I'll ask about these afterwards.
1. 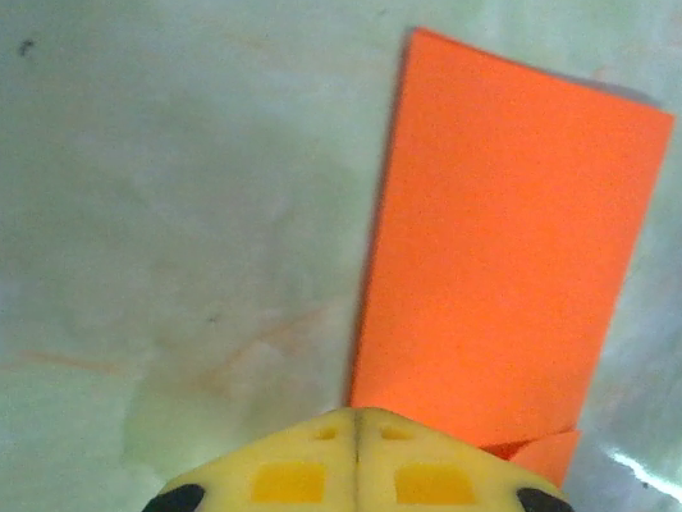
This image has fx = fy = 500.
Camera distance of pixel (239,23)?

6.9 cm.

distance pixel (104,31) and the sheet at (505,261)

9.5 cm.

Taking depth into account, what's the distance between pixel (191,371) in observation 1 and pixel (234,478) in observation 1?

2.0 cm.

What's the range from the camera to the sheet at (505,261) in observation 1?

12.0 cm.

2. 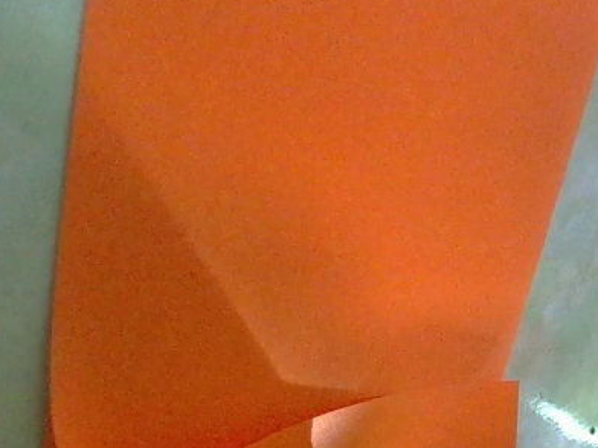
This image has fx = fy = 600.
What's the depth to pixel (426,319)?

10.1 cm.

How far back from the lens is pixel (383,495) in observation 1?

6.3 cm.

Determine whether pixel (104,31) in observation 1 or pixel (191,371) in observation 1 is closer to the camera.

Pixel (104,31) in observation 1.

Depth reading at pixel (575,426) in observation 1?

17.0 cm.

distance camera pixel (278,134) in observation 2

6.9 cm.

